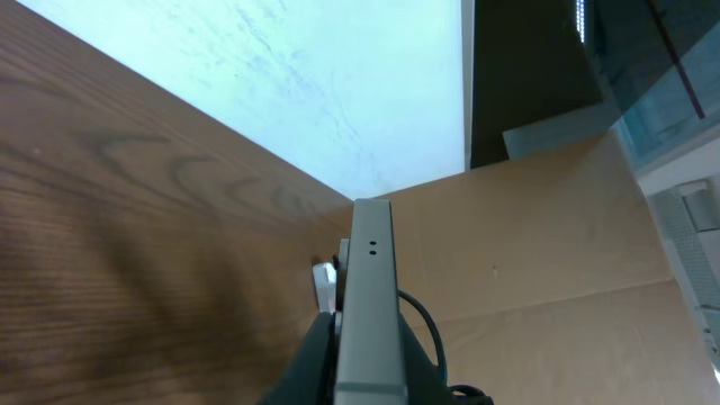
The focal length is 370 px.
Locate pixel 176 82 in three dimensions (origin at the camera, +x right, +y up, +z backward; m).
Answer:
(-0.227, 0.146, -0.440)

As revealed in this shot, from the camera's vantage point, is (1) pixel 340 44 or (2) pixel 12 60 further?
(1) pixel 340 44

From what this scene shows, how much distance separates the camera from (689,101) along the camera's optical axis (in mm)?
2495

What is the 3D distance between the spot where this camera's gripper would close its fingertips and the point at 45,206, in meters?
0.302

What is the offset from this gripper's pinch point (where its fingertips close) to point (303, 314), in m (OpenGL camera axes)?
(-0.105, -0.164, -0.553)

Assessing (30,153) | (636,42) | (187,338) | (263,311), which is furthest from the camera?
(636,42)

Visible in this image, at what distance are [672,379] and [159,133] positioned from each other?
3.790 feet

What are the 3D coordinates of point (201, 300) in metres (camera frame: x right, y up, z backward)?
(-0.181, -0.110, -0.409)

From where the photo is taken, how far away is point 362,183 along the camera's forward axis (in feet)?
3.338

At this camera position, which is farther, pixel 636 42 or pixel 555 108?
pixel 636 42

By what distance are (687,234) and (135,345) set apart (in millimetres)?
3523

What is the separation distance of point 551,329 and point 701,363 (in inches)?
12.18

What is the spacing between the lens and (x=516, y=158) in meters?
1.052

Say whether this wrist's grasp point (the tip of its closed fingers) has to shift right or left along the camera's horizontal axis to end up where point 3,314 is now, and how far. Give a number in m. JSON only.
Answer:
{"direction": "left", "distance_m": 0.231}

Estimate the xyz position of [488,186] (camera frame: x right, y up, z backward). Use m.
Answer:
(0.366, 0.049, -1.064)

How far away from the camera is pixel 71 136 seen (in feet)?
1.015

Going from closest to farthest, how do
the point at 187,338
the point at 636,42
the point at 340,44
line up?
the point at 187,338 → the point at 340,44 → the point at 636,42

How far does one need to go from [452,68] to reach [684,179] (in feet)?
9.209

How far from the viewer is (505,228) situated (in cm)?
102.7

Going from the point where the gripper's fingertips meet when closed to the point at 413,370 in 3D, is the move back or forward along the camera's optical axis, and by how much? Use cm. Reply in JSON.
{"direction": "back", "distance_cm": 3.1}

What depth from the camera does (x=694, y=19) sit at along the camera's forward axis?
2.499m

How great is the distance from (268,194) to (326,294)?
9.03 inches

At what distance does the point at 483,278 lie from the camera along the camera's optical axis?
102.4cm

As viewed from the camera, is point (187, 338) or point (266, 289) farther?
point (266, 289)

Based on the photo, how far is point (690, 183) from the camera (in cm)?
267.4

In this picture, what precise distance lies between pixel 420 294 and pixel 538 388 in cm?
37.9

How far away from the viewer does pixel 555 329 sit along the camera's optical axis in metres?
0.942
